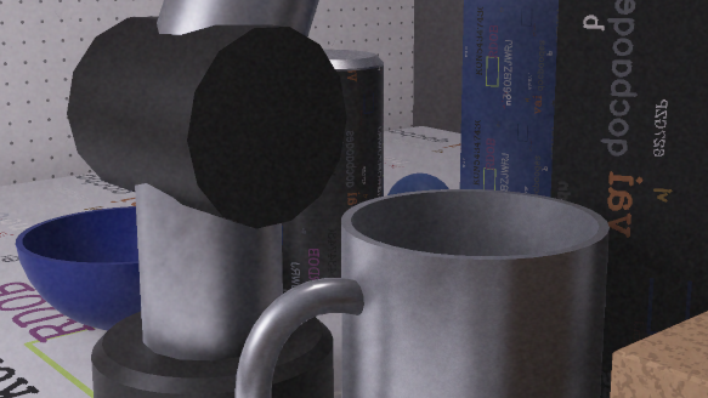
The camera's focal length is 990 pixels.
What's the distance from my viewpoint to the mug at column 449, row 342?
26.8 centimetres.
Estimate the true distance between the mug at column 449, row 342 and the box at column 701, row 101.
11.5 centimetres.
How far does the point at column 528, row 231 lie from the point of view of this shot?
33.2 centimetres.
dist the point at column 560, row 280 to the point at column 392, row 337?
4.9 centimetres.
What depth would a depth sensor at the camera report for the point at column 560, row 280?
26.8 centimetres.
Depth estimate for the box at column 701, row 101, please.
30.7 centimetres.
